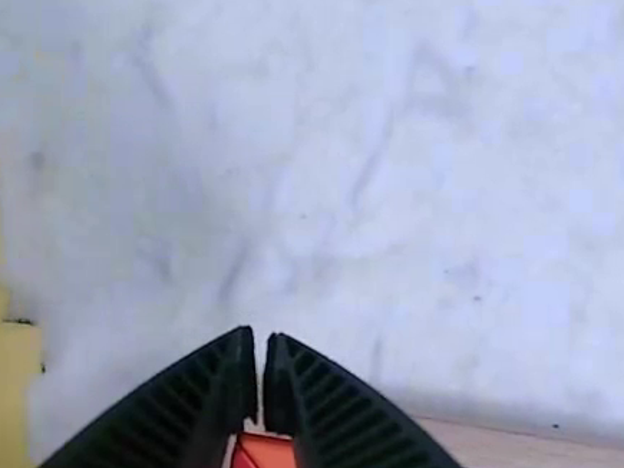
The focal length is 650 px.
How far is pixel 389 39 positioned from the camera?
15.2cm

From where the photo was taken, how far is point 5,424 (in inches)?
6.11

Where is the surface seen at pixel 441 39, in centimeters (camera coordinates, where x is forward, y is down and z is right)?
(15.2, -4.4, 2.9)

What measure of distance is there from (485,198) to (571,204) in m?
0.019

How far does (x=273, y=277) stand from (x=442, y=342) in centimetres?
4.2

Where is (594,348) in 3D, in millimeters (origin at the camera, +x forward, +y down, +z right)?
(154, 26, 64)

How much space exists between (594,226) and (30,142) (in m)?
0.133

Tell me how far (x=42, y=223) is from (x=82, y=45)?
0.044m

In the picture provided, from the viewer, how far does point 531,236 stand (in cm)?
15.3

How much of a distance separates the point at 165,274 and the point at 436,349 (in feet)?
0.219

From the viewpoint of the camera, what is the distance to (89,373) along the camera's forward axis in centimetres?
15.7

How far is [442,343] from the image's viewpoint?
15.4 cm

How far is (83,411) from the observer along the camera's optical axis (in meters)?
0.157

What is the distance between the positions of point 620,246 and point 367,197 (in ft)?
0.188

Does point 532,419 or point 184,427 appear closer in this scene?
point 184,427

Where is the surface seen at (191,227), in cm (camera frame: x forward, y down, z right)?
(15.4, -0.2, -2.9)

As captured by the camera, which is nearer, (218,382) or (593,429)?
(218,382)

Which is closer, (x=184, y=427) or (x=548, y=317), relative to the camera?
(x=184, y=427)

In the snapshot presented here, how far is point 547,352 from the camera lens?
15.4 cm

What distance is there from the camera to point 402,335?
0.507 feet

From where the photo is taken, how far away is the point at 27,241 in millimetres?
155
